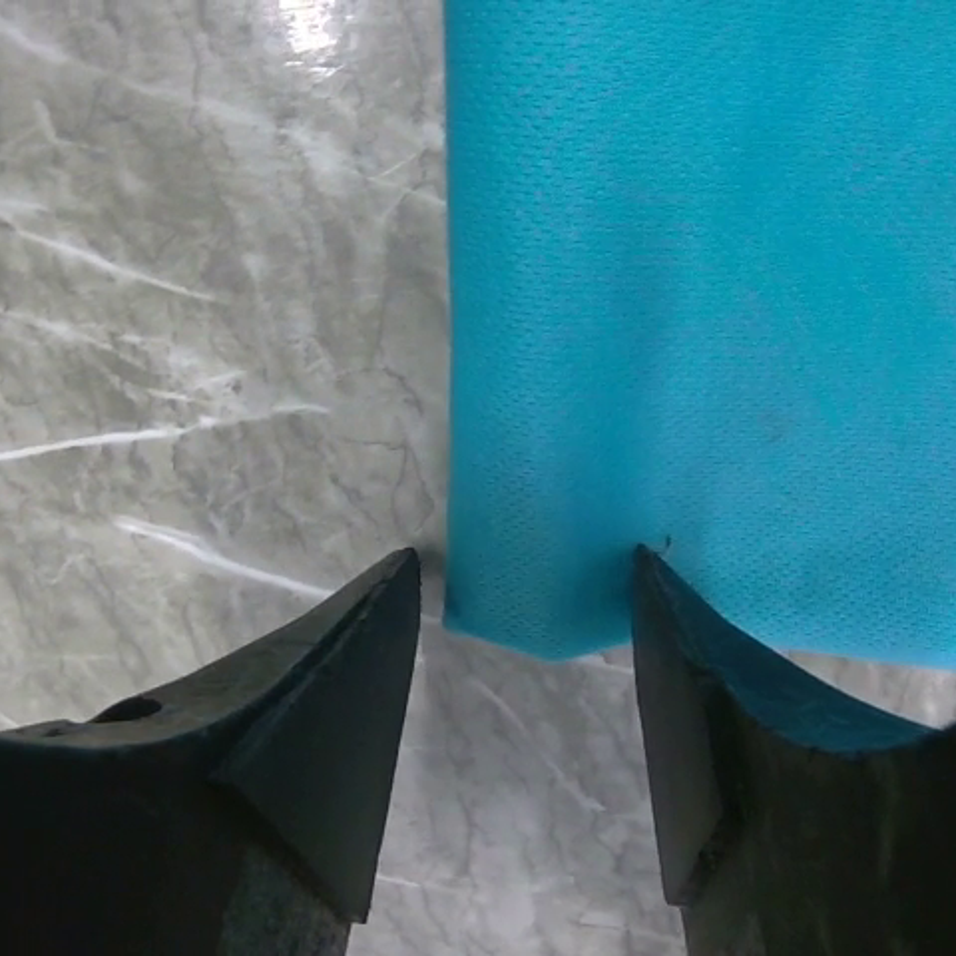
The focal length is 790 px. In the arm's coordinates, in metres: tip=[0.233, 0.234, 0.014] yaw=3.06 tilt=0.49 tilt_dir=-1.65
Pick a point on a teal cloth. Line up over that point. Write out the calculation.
Teal cloth: at (809, 273)
Going straight down, the gripper lands at: (521, 570)
Offset right in the picture ≈ 0.049 m
Offset up in the picture ≈ 0.055 m
Picture right, in the arm's axes = (cos(yaw), sin(yaw)) = (cos(3.06), sin(3.06)) = (-0.997, 0.082)
Picture up, in the arm's axes = (-sin(yaw), cos(yaw)) = (-0.082, -0.997)
Move = offset right · picture right + offset up · picture up = 0.049 · (-0.997, 0.082) + 0.055 · (-0.082, -0.997) = (-0.053, -0.051) m
Goal = tip + move = (0.233, 0.234) + (-0.053, -0.051) = (0.180, 0.183) m
Length of the move = √((-0.053)² + (-0.051)²) = 0.074 m
Already lined up (within 0.02 m)? 0.074 ≥ 0.02, so no
